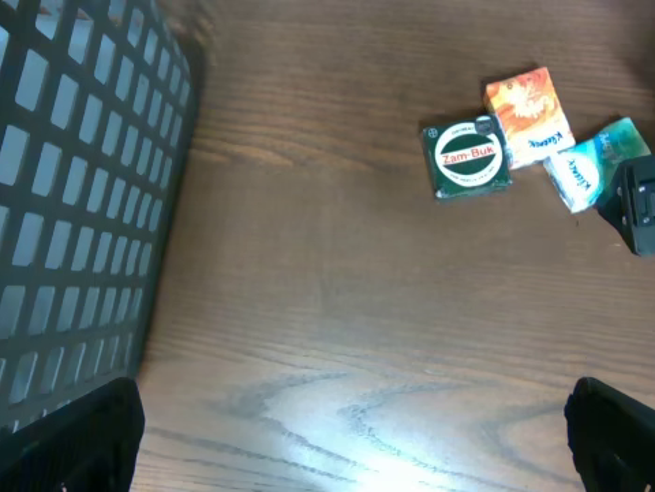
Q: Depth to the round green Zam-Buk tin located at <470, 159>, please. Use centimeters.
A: 37.1 cm.
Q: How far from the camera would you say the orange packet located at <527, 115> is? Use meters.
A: 0.369 m.
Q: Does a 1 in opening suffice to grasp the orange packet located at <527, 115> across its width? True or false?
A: False.
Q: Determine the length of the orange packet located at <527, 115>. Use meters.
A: 0.075 m.
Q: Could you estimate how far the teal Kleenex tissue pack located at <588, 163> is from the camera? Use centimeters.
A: 35.6 cm.
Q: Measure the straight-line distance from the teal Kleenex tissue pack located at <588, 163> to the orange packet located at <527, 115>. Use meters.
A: 0.063 m.
